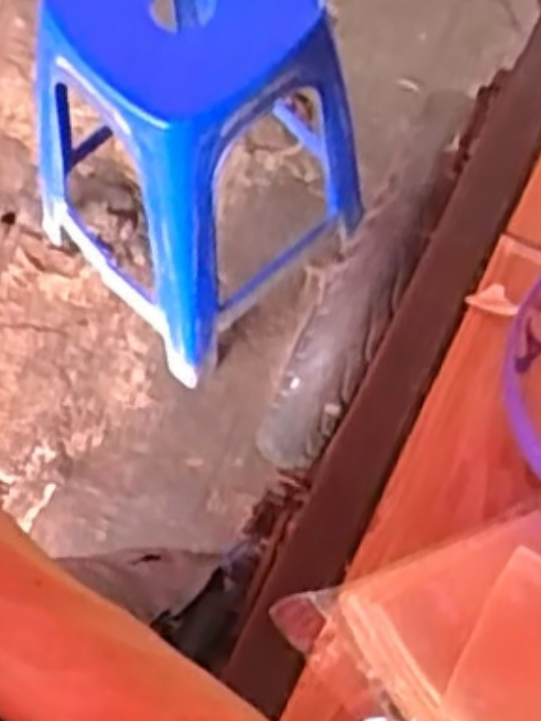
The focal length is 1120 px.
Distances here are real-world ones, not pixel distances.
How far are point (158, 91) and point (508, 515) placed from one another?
2.396 feet

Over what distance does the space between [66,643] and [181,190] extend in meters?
0.899

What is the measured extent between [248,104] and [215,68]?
0.073 meters

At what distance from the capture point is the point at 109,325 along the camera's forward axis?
1.553 metres

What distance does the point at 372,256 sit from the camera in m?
1.147

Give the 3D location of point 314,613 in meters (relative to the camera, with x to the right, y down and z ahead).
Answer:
(0.024, 0.133, 0.578)

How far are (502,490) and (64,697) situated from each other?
1.026ft

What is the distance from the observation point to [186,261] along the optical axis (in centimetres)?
133.2

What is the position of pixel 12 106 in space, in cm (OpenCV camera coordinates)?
(-37.6, -36.1, 169.0)

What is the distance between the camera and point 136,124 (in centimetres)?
118.7

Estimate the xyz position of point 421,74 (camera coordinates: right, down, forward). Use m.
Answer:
(0.218, -0.409, 1.746)

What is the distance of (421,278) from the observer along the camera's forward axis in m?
0.690

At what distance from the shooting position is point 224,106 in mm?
1193

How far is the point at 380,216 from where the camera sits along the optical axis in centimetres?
115.1

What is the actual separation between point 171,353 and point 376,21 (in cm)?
65.8

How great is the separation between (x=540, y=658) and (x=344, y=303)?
629mm

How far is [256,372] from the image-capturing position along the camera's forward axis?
154.6 centimetres

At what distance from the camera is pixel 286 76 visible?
1.199m
